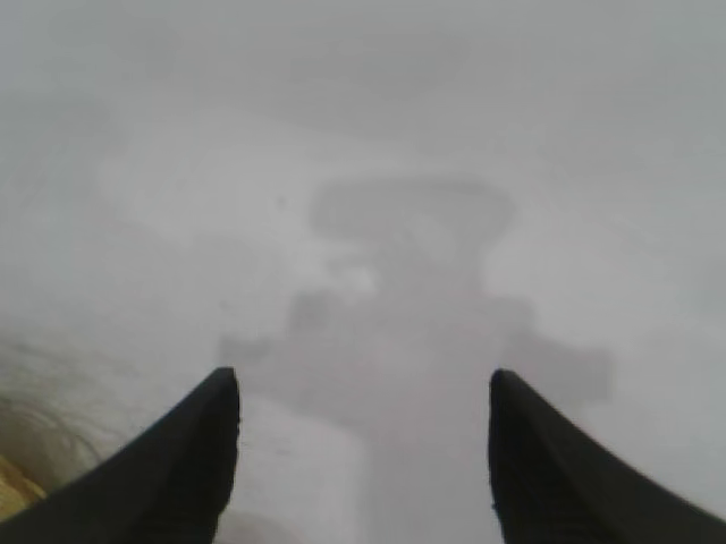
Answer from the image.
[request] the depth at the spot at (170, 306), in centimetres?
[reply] 26.8
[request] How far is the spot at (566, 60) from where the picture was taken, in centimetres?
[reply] 26.2
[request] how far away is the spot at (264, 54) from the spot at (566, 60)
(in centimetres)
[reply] 13.7
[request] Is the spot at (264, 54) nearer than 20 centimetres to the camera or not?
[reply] nope
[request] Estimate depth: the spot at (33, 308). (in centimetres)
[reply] 27.2
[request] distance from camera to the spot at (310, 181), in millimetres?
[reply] 267
